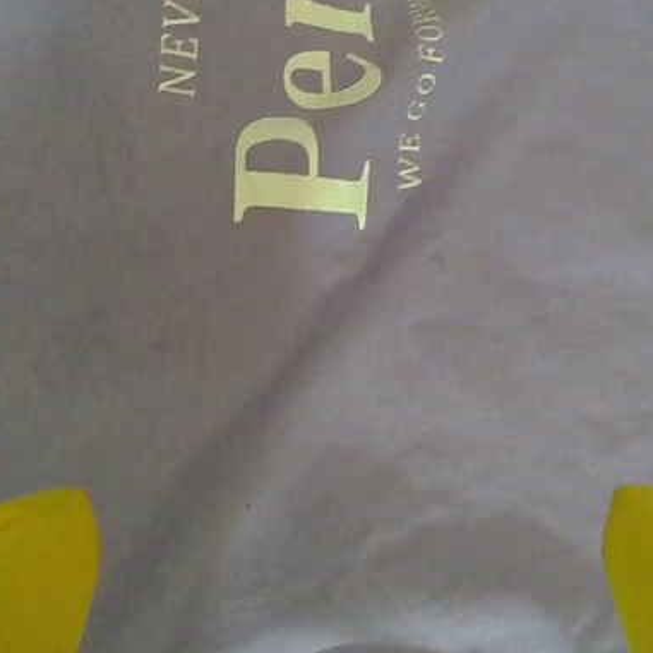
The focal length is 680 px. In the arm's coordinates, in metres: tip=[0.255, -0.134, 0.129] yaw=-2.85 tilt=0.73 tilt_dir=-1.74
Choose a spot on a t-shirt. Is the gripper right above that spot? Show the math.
T-shirt: pixel (345, 215)
Where the gripper would land: (211, 459)
Error right in the picture ≈ 0.041 m
Error up in the picture ≈ 0.075 m
Picture right, in the arm's axes = (cos(yaw), sin(yaw)) = (cos(-2.85), sin(-2.85)) = (-0.958, -0.287)
Picture up, in the arm's axes = (-sin(yaw), cos(yaw)) = (0.287, -0.958)
Move = error right × picture right + error up × picture up = 0.041 × (-0.958, -0.287) + 0.075 × (0.287, -0.958) = (-0.018, -0.084) m
Target = tip + move = (0.255, -0.134) + (-0.018, -0.084) = (0.237, -0.218) m
Length of the move = √((-0.018)² + (-0.084)²) = 0.086 m
Lined up (within 0.02 m)? 0.086 ≥ 0.02, so no
